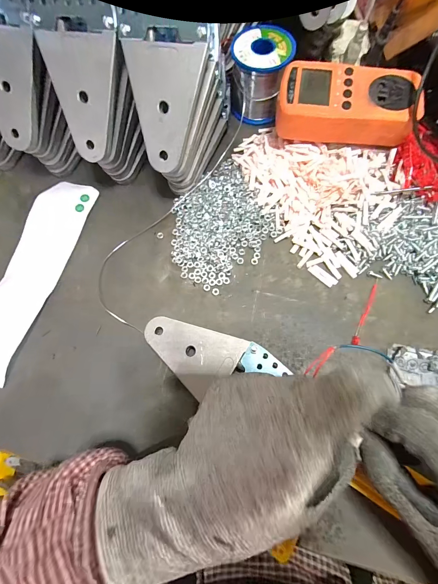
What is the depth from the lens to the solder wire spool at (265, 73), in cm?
30.5
